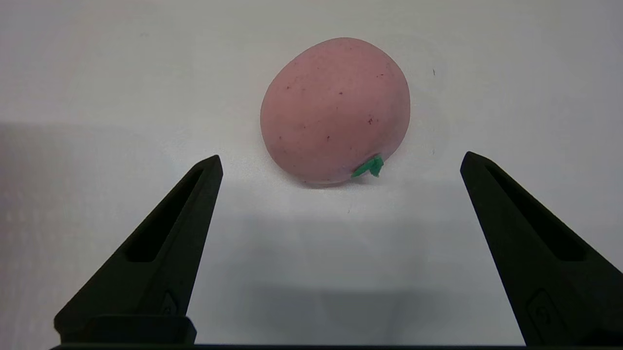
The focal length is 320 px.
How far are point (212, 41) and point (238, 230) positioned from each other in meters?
0.098

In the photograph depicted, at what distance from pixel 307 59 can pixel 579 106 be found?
0.154 m

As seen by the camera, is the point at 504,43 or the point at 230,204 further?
the point at 504,43

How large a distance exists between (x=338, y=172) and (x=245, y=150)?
0.168ft

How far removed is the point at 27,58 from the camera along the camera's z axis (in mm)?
153

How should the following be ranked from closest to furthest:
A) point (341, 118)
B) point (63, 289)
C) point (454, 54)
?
point (341, 118) < point (63, 289) < point (454, 54)

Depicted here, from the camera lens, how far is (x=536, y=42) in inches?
6.85

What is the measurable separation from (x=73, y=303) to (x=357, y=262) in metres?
0.110

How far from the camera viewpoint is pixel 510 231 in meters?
0.091

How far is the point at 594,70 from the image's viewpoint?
0.569 ft

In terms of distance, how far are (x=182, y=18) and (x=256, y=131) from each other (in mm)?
73

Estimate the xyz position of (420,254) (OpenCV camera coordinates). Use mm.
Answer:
(52, 38, 150)

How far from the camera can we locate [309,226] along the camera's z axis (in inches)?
5.87

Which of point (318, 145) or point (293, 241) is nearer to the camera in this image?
point (318, 145)

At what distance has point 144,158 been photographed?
5.88 inches

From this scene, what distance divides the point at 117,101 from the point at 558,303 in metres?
0.185

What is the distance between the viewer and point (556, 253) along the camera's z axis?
8.3 cm

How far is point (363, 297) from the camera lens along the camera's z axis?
14.6 centimetres

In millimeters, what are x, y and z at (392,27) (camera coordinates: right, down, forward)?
(43, -81, 169)

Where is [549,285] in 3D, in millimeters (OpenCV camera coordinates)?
(57, 26, 74)

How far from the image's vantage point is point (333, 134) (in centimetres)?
11.8

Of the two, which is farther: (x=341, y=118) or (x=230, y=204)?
(x=230, y=204)

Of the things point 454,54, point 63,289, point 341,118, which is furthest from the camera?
point 454,54
